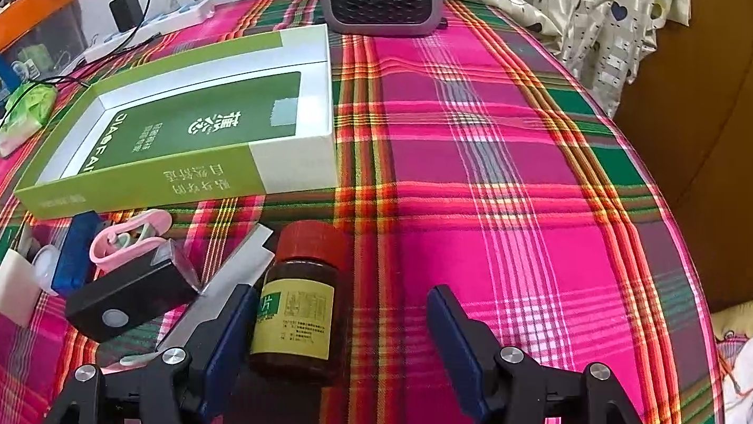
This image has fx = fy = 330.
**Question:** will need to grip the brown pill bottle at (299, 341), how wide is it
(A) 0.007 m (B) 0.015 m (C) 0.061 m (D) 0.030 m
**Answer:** (D) 0.030 m

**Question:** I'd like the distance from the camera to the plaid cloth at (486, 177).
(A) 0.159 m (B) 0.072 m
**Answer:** (A) 0.159 m

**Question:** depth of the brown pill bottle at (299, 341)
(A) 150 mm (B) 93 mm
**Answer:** (B) 93 mm

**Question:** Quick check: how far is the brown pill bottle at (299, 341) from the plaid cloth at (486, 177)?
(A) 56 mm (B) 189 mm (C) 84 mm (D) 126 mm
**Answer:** (D) 126 mm

